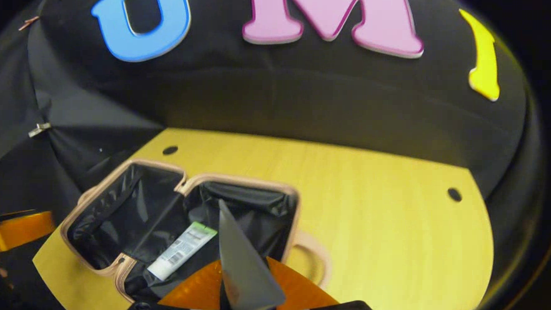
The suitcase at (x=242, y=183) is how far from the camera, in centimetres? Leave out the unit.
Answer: 37.6
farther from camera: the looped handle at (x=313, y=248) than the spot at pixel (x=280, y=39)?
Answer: no
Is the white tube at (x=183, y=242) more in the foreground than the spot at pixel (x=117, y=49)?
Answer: yes
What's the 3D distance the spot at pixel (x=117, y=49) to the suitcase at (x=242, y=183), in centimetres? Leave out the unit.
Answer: 56.2
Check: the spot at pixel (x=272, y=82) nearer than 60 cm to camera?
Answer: yes
